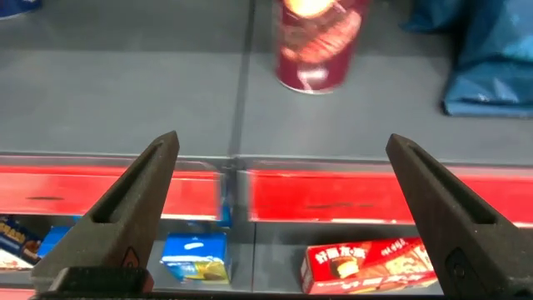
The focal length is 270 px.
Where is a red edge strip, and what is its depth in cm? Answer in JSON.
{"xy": [295, 196], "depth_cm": 20.1}
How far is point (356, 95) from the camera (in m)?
0.248
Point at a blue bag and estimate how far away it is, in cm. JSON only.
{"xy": [437, 15], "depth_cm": 30.4}
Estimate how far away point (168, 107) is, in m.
0.237
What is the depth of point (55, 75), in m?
0.264
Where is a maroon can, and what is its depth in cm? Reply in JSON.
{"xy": [319, 23], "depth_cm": 20.1}
